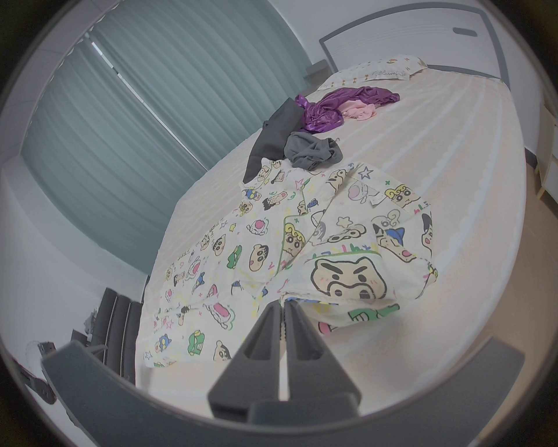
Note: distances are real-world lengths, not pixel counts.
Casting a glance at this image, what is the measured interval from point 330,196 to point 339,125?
32.6 centimetres

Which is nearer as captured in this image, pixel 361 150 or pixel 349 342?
pixel 349 342

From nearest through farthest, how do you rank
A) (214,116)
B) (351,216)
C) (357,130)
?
(351,216)
(357,130)
(214,116)

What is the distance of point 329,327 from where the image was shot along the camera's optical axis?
0.125 metres

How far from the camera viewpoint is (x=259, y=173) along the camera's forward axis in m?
0.443

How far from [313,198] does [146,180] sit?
174.4cm

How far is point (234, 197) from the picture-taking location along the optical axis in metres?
0.473

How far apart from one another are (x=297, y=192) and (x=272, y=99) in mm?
1566

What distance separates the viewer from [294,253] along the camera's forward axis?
209 millimetres

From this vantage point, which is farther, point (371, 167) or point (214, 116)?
point (214, 116)

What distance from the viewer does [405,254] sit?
107mm

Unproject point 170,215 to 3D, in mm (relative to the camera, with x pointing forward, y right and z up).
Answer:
(1497, -1245, 92)

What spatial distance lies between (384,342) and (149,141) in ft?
6.006

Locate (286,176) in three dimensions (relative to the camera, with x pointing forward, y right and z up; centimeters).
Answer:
(31.0, 1.7, 10.1)

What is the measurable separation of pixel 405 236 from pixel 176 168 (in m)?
1.711

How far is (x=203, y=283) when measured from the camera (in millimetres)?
287

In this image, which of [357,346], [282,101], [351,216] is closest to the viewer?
[357,346]

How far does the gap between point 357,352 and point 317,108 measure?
2.112 ft

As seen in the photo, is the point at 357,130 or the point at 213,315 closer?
the point at 213,315

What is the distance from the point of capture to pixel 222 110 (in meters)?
1.159

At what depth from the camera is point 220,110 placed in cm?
115.2

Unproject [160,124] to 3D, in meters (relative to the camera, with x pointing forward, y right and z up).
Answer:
(0.989, -1.083, 0.910)

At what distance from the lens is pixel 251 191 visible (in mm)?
382
